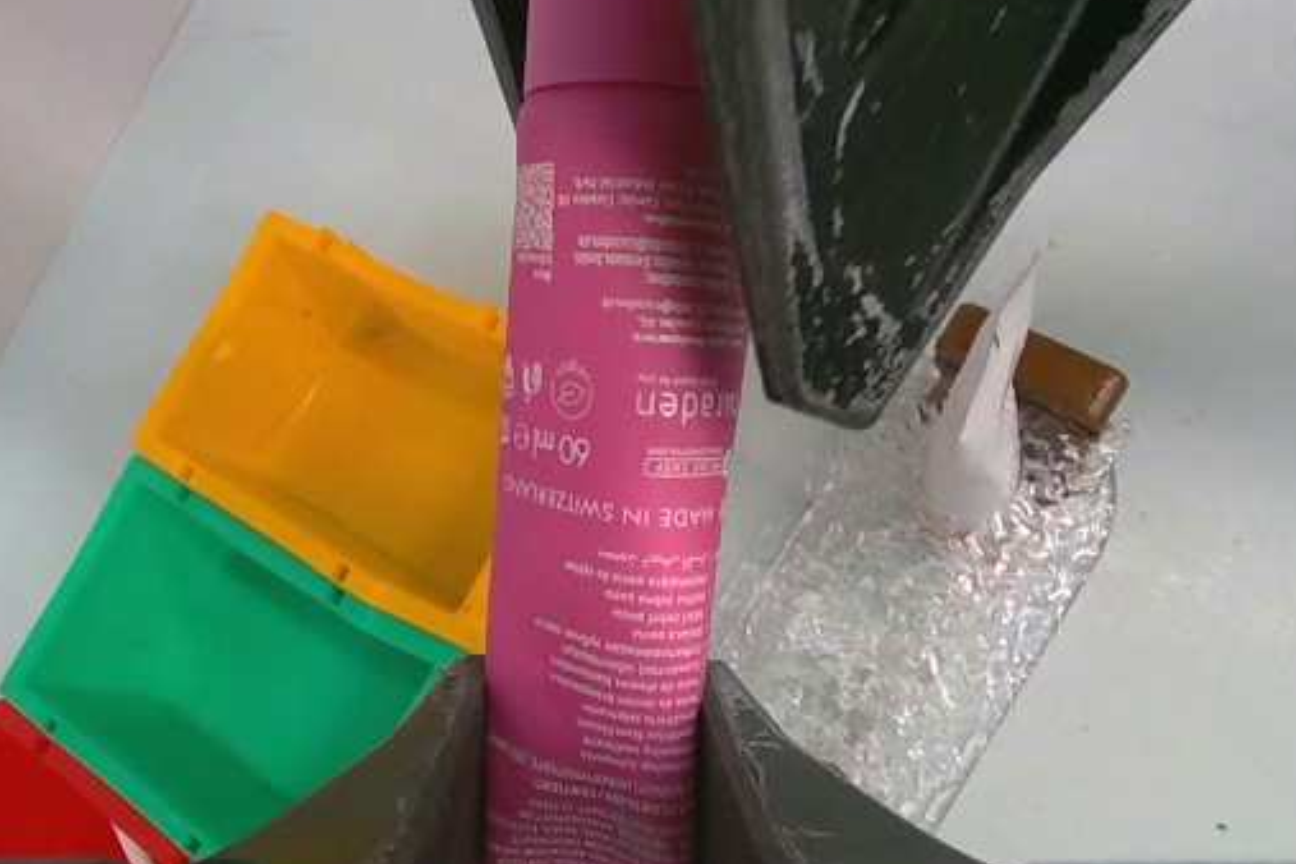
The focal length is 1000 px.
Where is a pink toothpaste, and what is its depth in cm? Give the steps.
Position in the image: (624, 302)
Edge pixels: (502, 484), (724, 495)
Span in pixels = sqrt((724 - 502)^2 + (495 - 484)^2) = 222 px
Actual span ≈ 2.7 cm
Depth = focal length * actual span / span in pixels = 1000 * 2.7 / 222 = 12.2 cm
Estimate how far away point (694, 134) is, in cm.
10.7
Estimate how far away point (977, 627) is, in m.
0.387
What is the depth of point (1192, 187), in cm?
39.4
